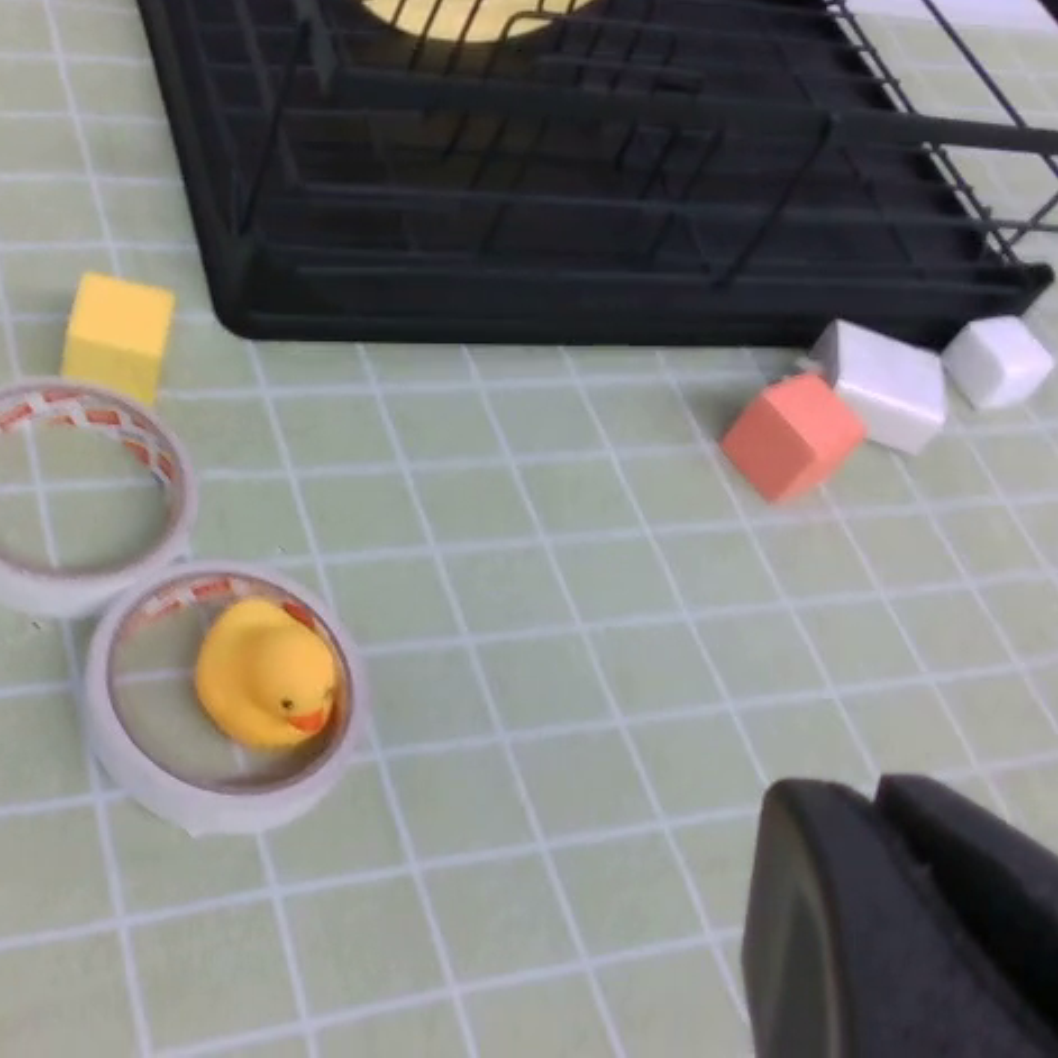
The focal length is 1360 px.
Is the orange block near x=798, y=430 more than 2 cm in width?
yep

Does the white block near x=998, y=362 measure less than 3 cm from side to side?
nope

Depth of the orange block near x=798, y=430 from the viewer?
56 cm from the camera.

